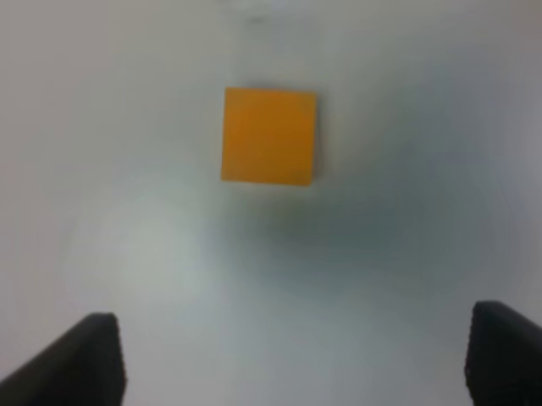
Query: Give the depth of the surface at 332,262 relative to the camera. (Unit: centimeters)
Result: 27.1
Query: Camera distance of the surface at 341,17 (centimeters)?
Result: 26.4
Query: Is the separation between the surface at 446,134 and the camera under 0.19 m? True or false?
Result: False.
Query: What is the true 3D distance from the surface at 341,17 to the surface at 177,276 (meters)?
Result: 0.160
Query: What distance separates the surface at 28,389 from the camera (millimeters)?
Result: 88
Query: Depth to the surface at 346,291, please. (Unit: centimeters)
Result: 27.2
